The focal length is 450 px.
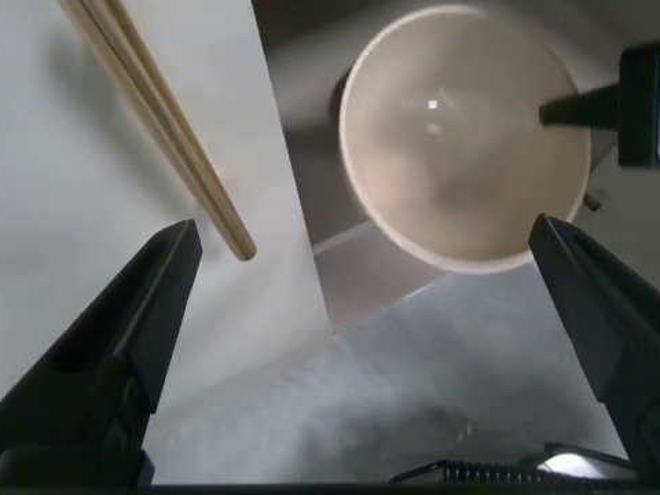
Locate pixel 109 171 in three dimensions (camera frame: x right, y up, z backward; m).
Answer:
(-0.086, 0.030, -0.176)

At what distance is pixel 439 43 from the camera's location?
0.895ft

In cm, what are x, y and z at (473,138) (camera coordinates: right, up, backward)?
(9.3, 7.1, -29.1)

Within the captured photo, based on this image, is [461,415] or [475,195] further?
[461,415]

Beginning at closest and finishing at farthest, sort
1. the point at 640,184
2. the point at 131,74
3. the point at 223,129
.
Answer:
the point at 131,74
the point at 223,129
the point at 640,184

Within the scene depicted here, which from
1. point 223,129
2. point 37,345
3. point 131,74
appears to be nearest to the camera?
point 131,74

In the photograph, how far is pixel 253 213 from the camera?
0.257 metres

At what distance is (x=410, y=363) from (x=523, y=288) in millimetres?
249

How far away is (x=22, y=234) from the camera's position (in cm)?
18.2

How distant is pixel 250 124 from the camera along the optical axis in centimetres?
19.3

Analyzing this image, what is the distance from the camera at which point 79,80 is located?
0.140m

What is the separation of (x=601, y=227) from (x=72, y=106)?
2.197 ft

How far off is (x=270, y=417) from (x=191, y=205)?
0.586 meters

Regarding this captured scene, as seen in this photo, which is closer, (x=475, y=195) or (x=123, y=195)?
(x=123, y=195)

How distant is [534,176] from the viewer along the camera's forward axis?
0.269m

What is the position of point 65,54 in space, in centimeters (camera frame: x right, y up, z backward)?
(-7.7, 5.6, -13.2)

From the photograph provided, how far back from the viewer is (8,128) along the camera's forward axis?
0.142m

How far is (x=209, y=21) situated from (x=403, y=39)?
0.154m

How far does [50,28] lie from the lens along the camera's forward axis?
0.124 m

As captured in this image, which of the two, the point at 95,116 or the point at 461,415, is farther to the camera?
the point at 461,415

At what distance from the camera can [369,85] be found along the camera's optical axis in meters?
0.272

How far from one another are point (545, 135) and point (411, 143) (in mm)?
80

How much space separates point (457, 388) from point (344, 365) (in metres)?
0.186
